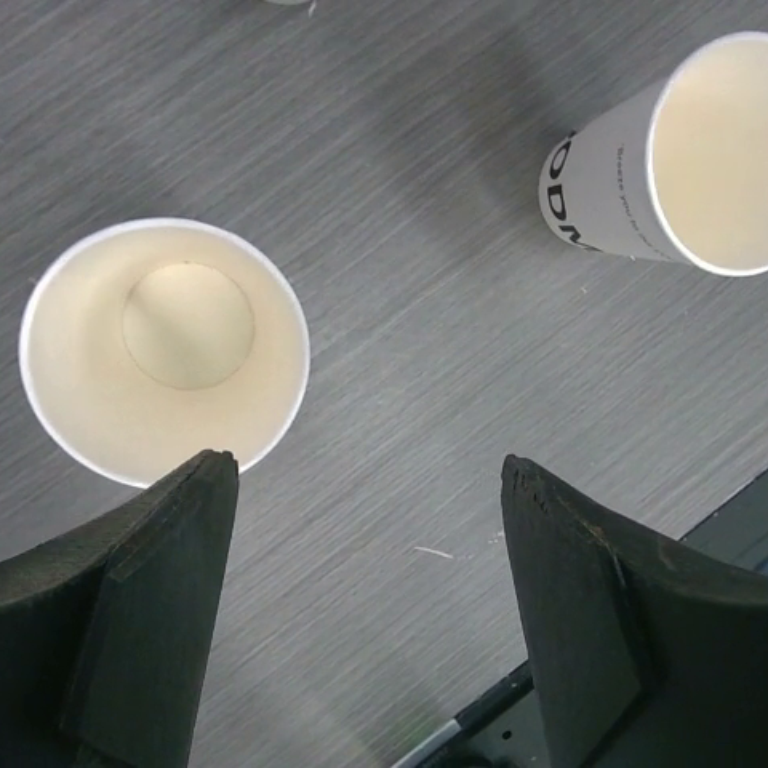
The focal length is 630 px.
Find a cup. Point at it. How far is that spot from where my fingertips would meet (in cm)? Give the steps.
Where the fingertips would meet: at (366, 464), depth ≈ 14.9 cm
Cup: at (711, 172), depth ≈ 27.0 cm
Forward = object depth − fingertip depth = 27.0 − 14.9 = 12.1 cm
Right of the fingertips ≈ 14.7 cm
Down from the fingertips ≈ -11.2 cm
Total distance = √(forward² + right² + down²) = √(12.1² + 14.7² + (-11.2)²) = 22.1 cm
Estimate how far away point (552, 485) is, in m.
0.117
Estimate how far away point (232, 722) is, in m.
0.349
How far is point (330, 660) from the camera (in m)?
0.355
